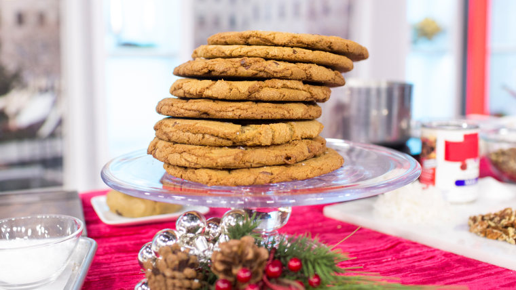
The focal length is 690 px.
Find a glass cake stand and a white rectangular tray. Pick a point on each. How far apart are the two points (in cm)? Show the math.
Glass cake stand: pixel (275, 196), depth ≈ 62.1 cm
White rectangular tray: pixel (134, 221), depth ≈ 84.8 cm
Offset across the image ≈ 17.4 cm
Depth offset = 84.8 − 62.1 = 22.7 cm
Distance = √(offset across the image² + depth offset²) = √(17.4² + 22.7²) = 28.6 cm
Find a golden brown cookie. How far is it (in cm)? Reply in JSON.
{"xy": [261, 173], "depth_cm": 67.3}
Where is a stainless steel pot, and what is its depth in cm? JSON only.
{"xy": [369, 112], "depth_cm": 112.4}
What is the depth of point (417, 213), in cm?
82.9
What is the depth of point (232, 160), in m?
0.67
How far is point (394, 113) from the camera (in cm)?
112.3
